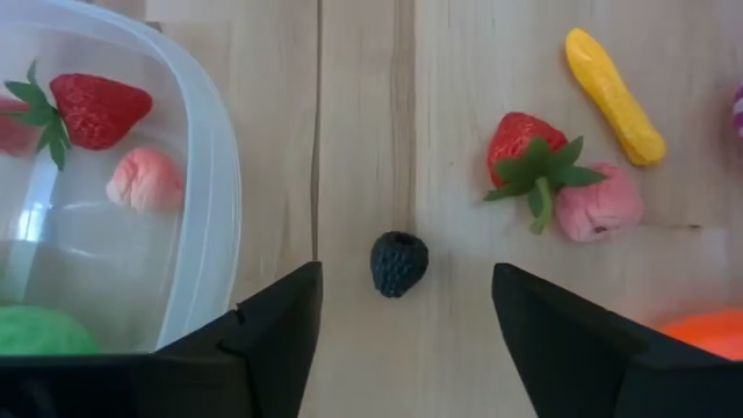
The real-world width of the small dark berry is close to 2 centimeters.
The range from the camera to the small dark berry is 14 centimeters.
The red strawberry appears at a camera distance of 15 centimeters.
